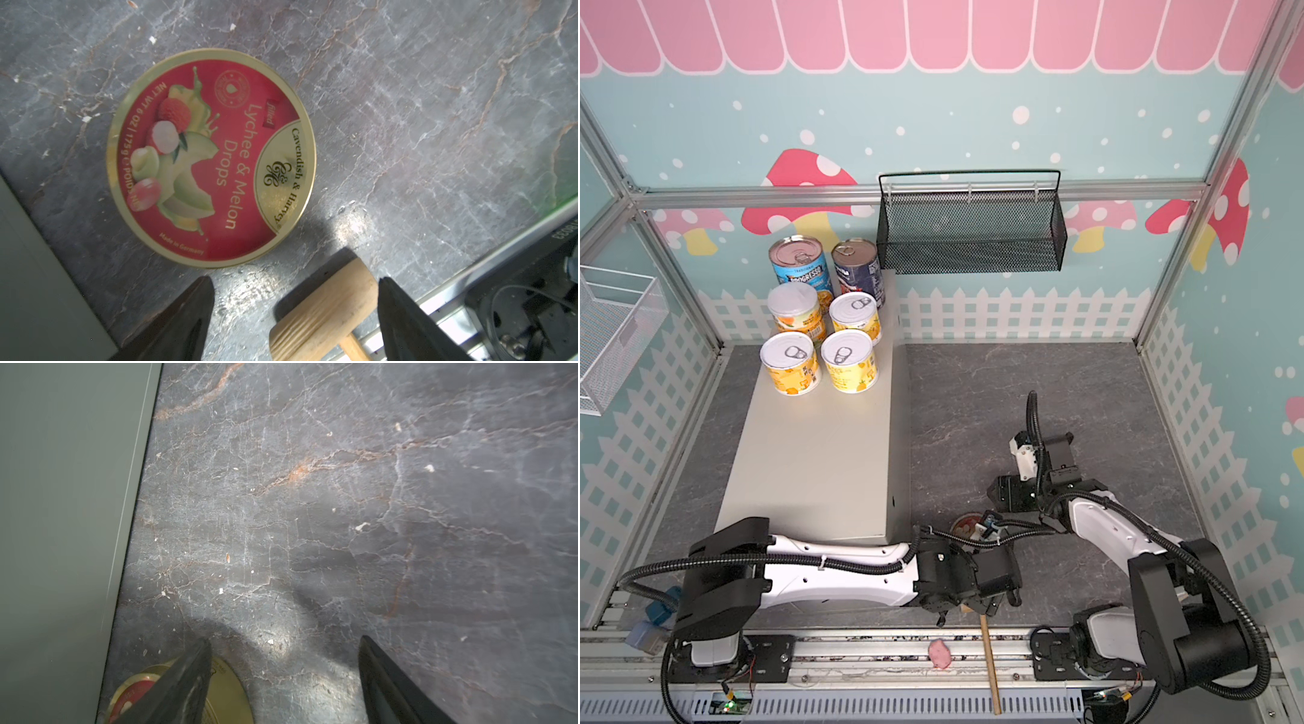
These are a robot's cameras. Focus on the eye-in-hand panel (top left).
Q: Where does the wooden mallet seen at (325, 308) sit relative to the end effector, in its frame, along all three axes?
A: 2 cm right / 3 cm down / 1 cm forward
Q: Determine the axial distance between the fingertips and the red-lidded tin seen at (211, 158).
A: 3 cm
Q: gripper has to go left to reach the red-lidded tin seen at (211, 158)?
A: Yes
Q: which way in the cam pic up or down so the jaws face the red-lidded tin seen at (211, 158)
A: Up
